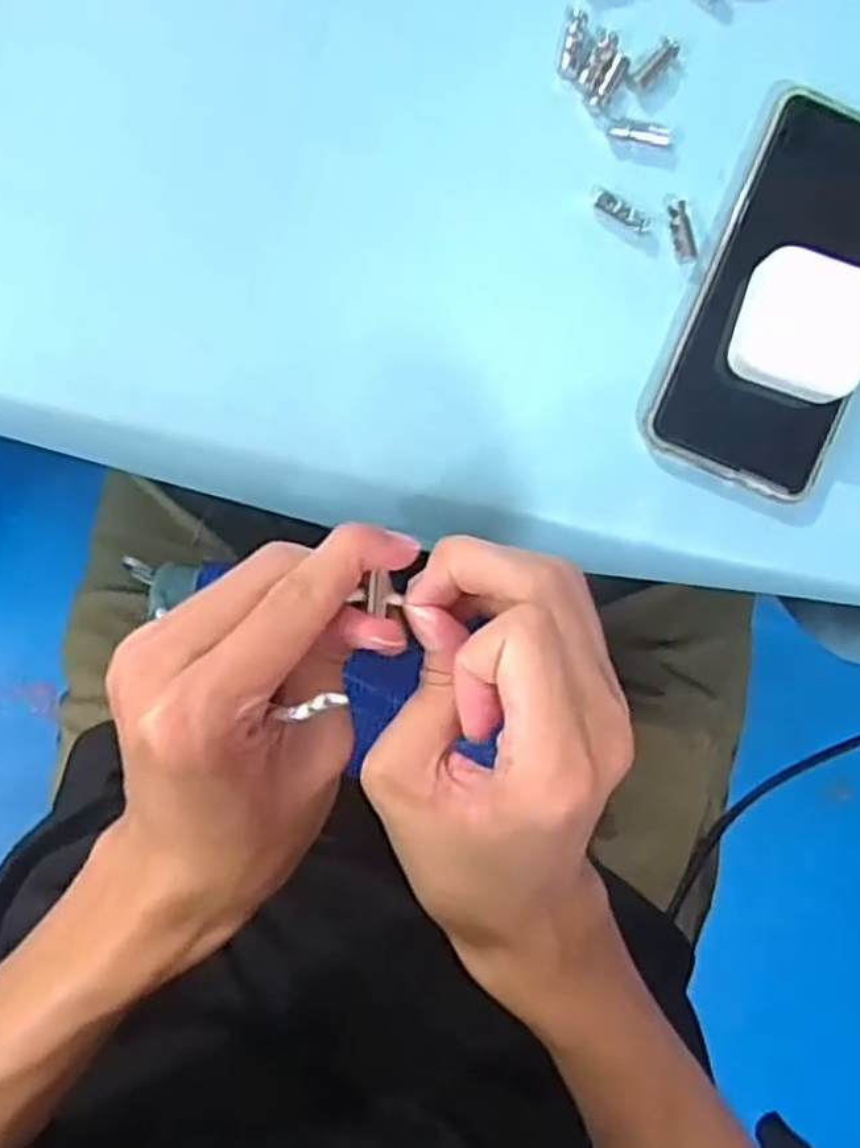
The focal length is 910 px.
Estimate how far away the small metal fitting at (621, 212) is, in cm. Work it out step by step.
Endpoints: (595, 197), (649, 228)
Real span ~ 2.7 cm
Apparent span = sqrt((649 - 595)**2 + (228 - 197)**2) = 62 px
Distance from the camera = focal length * real span / apparent span = 910 * 2.7 / 62 = 39.6 cm
